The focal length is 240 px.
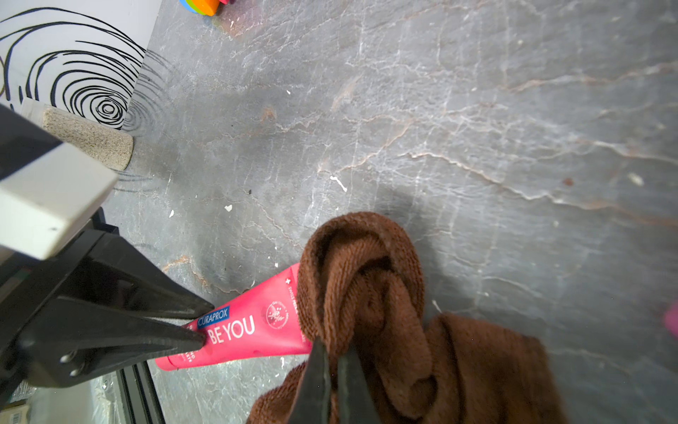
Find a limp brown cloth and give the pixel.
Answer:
(370, 279)

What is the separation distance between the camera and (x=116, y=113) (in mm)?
530

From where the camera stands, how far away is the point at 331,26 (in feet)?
0.561

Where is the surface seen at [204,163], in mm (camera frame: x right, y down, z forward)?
(-134, -47, 250)

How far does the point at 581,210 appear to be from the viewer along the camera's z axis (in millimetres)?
82

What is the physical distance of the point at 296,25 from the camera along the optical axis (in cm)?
19.6

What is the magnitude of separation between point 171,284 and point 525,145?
20.8cm

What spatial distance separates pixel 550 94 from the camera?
0.302ft

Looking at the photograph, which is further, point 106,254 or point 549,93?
point 106,254

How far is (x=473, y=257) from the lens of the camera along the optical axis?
0.098m

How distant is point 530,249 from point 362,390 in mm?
77

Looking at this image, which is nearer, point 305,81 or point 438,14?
point 438,14

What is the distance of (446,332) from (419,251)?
1.29 inches

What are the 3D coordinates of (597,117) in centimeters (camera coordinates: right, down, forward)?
(9.4, -3.1, 8.4)

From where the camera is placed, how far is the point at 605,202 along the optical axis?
0.079 metres

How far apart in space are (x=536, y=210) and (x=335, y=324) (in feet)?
0.277

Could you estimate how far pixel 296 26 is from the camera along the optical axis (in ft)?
0.642

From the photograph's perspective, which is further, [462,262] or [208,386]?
[208,386]
